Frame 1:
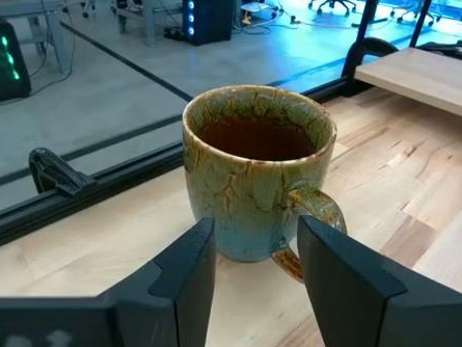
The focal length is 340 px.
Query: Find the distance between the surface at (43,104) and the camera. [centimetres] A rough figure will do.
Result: It's 215 centimetres away.
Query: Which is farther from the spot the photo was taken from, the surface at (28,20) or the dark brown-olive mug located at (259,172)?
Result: The surface at (28,20) is the more distant one.
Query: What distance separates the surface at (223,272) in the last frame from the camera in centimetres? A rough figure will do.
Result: Close to 25 centimetres.
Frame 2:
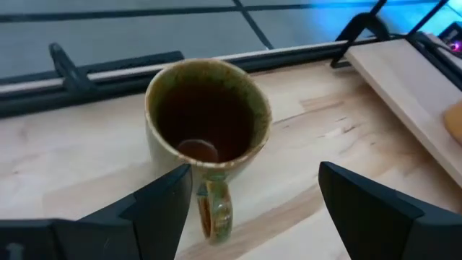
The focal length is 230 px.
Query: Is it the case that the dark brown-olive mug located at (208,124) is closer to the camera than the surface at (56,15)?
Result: Yes
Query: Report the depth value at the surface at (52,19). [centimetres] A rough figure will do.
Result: Around 131 centimetres.
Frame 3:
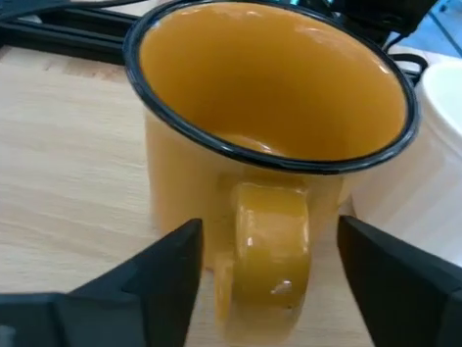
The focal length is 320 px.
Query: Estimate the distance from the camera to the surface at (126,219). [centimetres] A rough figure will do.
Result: The surface at (126,219) sits about 17 centimetres away.
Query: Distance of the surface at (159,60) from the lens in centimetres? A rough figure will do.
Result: About 12 centimetres.
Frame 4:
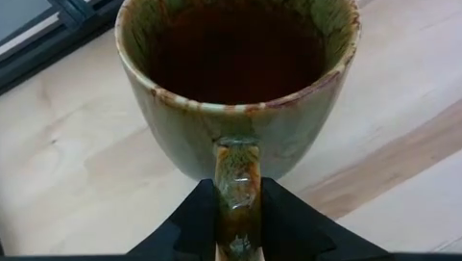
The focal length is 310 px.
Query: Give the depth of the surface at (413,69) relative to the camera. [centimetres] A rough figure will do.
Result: 24 centimetres or so.
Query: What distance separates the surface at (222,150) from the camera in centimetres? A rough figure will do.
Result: 10 centimetres or so.
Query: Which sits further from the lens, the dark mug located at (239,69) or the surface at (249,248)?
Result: The dark mug located at (239,69) is further.
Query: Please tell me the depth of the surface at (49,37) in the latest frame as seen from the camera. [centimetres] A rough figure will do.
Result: It's roughly 25 centimetres from the lens.
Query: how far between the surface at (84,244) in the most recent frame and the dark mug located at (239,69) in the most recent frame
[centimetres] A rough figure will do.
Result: About 17 centimetres apart.
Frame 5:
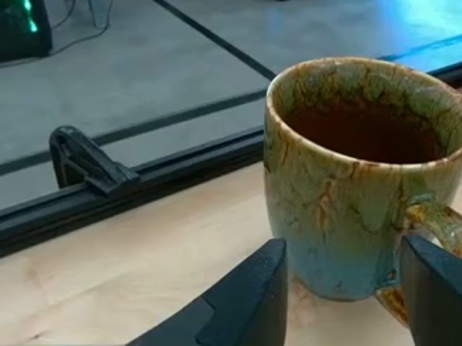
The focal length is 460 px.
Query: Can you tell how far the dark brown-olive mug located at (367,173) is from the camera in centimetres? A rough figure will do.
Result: Close to 17 centimetres.
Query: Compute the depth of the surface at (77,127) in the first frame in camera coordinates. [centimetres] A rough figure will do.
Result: Approximately 194 centimetres.
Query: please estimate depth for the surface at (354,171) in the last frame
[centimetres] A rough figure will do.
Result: Roughly 18 centimetres from the viewpoint.
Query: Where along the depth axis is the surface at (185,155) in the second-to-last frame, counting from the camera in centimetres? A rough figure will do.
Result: About 12 centimetres from the camera.
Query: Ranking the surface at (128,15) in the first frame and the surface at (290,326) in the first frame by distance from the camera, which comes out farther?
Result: The surface at (128,15) in the first frame lies farther out.
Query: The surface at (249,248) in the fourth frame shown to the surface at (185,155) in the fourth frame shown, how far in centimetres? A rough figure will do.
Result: It comes to 4 centimetres.
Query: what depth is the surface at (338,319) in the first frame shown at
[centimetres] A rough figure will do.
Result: The surface at (338,319) in the first frame shown sits about 8 centimetres away.
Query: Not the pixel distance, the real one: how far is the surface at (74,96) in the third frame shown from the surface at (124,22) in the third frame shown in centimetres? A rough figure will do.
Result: Straight line: 17 centimetres.
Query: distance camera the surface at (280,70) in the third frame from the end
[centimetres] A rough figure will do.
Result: It's 15 centimetres away.
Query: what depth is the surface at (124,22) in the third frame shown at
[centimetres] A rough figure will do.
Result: That's 35 centimetres.
